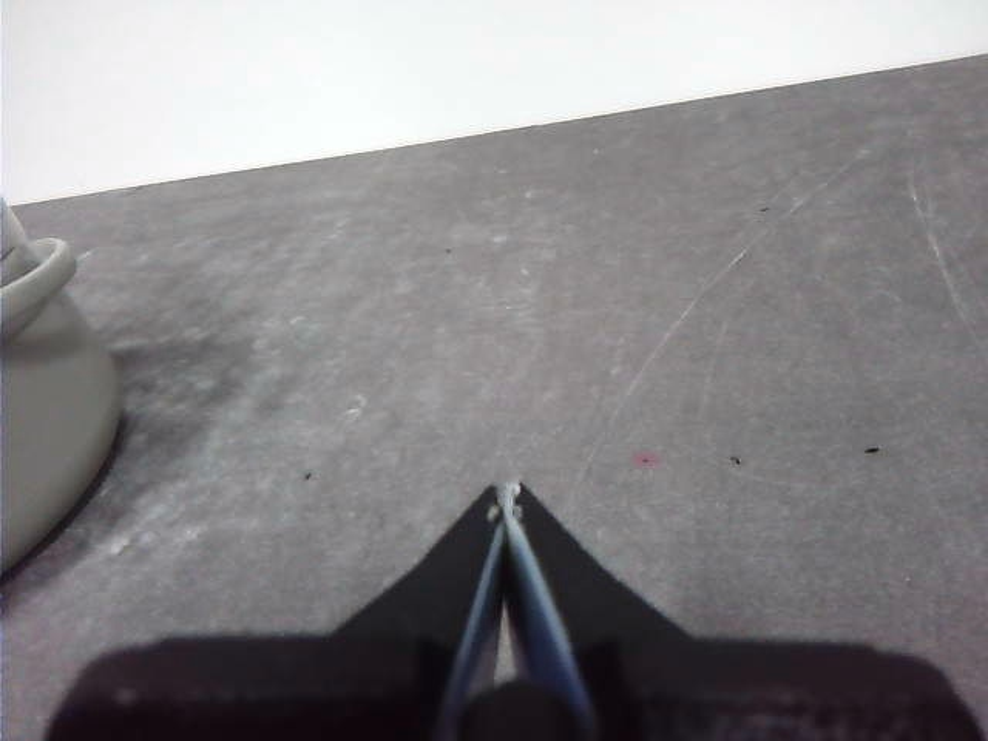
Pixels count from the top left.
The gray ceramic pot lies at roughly 31 centimetres from the camera.
